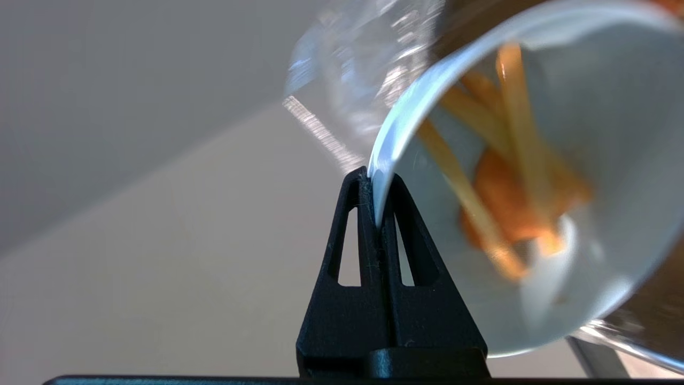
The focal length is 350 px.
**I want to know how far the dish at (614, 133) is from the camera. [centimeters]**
13.2 centimeters

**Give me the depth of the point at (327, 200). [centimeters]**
30.0 centimeters

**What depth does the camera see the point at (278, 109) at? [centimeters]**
29.6 centimeters

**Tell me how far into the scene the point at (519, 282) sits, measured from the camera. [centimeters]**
15.1 centimeters

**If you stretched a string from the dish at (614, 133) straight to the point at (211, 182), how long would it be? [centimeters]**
23.3 centimeters

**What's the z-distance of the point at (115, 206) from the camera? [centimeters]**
21.8 centimeters

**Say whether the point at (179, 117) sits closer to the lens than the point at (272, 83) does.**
yes

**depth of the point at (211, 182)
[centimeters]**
25.2 centimeters

